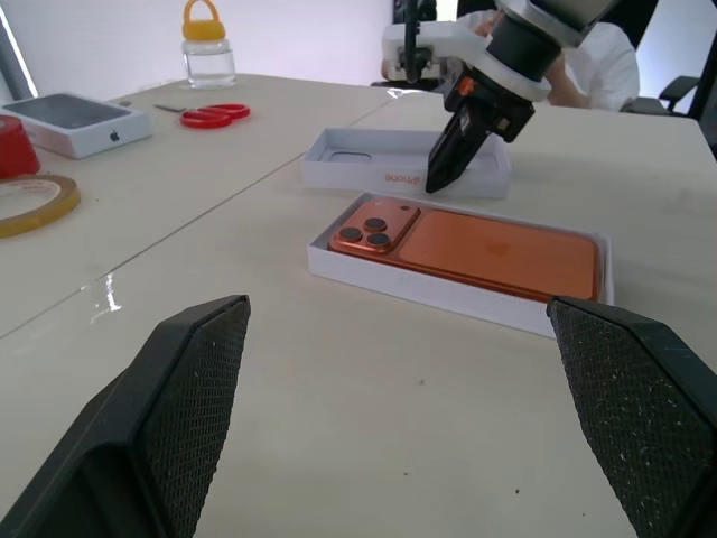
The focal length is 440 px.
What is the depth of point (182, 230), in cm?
33.9
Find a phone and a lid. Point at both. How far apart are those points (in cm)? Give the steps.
Phone: pixel (521, 260), depth ≈ 26.0 cm
Lid: pixel (203, 28), depth ≈ 67.7 cm
Difference across the image ≈ 49.9 cm
Depth difference = 67.7 - 26.0 = 41.7 cm
Total distance = √(difference across the image² + depth difference²) = √(49.9² + 41.7²) = 65.0 cm
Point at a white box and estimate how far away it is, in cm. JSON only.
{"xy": [519, 313], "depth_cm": 23.7}
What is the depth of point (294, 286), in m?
0.279
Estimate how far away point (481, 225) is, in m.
0.296
